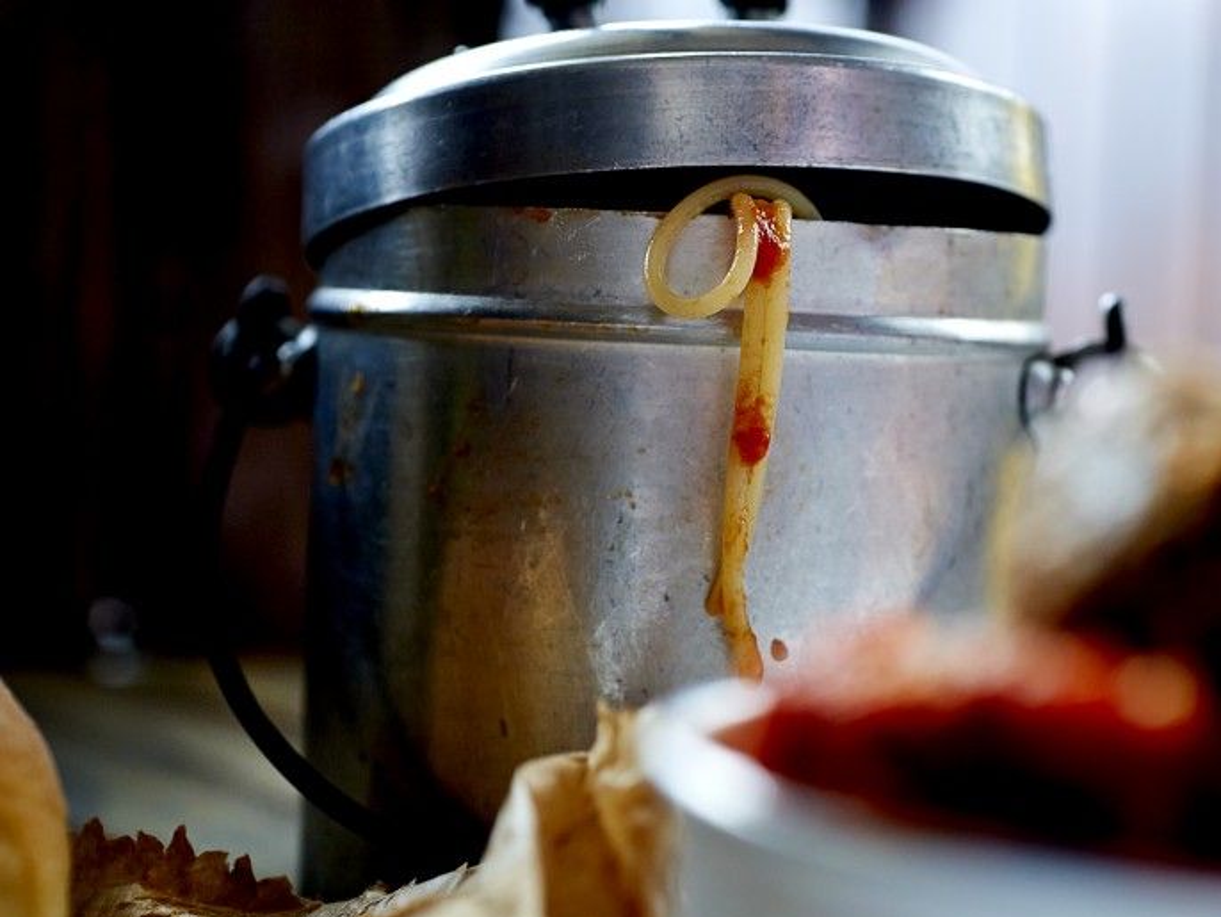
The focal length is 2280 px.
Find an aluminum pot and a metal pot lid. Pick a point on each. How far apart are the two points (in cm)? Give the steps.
Aluminum pot: at (622, 401), depth ≈ 36.9 cm
Metal pot lid: at (687, 129), depth ≈ 36.7 cm
Offset across the image ≈ 4.5 cm
Depth offset = 36.9 - 36.7 = 0.2 cm
Straight-line distance = √(offset across the image² + depth offset²) = √(4.5² + 0.2²) = 4.5 cm
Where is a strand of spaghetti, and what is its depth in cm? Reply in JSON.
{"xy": [752, 371], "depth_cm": 36.2}
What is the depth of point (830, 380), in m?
0.37
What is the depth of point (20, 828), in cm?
31.0
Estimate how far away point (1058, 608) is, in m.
0.24
